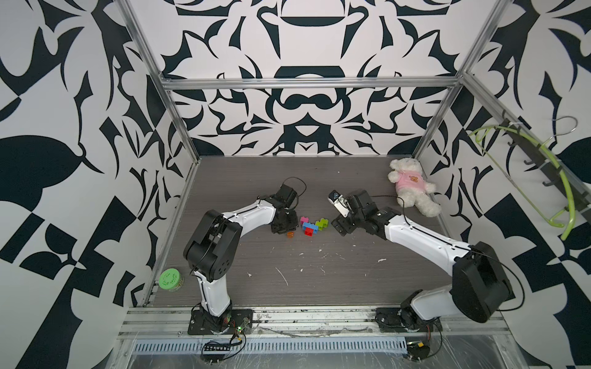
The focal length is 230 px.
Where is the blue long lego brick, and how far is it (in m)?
(315, 228), 0.938 m
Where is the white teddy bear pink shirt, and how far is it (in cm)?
(406, 173), 104.3 cm
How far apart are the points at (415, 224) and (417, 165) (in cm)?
57.6
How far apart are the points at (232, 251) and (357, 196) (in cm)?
37.0
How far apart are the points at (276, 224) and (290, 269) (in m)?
0.196
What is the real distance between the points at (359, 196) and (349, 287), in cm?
37.0
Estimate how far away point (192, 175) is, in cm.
120.2
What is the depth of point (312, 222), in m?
0.957
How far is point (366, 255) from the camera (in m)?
0.903
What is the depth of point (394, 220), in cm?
60.4
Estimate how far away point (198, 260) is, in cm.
49.2
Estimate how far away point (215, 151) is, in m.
1.224
